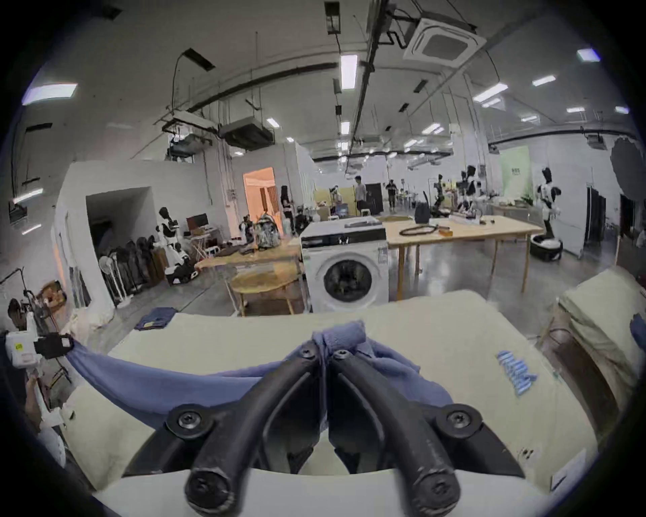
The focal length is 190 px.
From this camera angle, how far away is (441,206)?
547.4 cm

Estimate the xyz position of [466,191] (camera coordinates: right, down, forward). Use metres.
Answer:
(2.971, -1.382, 3.064)

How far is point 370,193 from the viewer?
733.9cm

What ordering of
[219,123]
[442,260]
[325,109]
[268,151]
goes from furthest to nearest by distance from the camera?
[325,109] > [268,151] > [219,123] > [442,260]

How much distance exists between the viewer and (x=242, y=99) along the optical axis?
15.840 ft

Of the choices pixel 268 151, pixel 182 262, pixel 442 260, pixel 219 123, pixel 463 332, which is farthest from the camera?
pixel 268 151

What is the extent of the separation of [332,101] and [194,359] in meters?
8.992

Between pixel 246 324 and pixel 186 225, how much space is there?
532.0 centimetres

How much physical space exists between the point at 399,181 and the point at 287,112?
5.575m

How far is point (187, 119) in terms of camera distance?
2655 mm

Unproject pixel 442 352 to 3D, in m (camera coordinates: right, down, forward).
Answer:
(0.404, 0.318, 0.514)

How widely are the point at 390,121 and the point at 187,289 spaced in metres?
9.275

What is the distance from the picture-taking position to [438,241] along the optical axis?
1202 mm

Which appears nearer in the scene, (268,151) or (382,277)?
(382,277)

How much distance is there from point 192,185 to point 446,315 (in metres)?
6.638

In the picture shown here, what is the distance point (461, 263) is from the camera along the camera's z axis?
243.5 centimetres

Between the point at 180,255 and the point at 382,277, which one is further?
the point at 180,255

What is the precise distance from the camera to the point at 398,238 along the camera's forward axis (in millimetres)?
1304

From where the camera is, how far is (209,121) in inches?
124.17

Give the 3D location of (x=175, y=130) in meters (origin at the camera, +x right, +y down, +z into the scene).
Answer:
(-3.980, -3.462, 3.346)

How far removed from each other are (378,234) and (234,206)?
235.75 inches

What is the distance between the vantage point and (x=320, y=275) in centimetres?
136.3

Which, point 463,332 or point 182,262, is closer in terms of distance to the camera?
point 463,332
